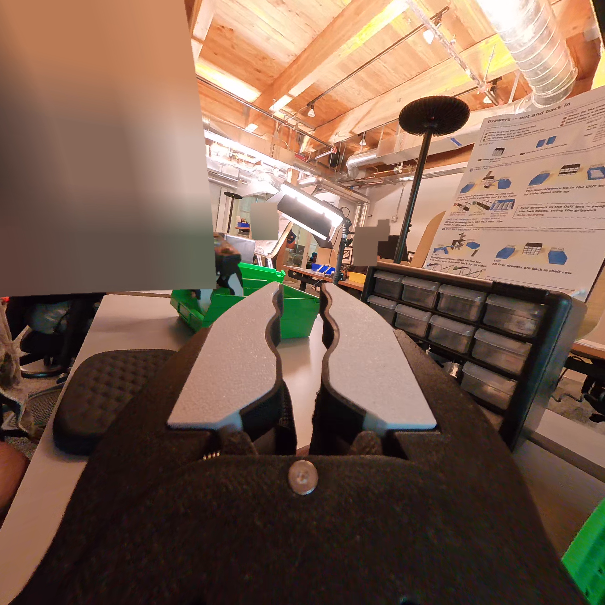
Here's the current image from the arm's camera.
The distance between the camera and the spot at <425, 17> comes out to 1.99 meters.
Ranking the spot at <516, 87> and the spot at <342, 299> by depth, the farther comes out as the spot at <516, 87>.
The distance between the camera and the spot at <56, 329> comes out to 0.90 meters.
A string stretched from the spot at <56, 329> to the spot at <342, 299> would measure 1.20 meters.
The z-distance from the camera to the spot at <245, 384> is 0.07 meters.
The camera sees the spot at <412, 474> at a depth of 0.05 meters.
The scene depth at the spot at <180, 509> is 0.05 meters.
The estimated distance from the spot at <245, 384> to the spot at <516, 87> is 4.41 meters.
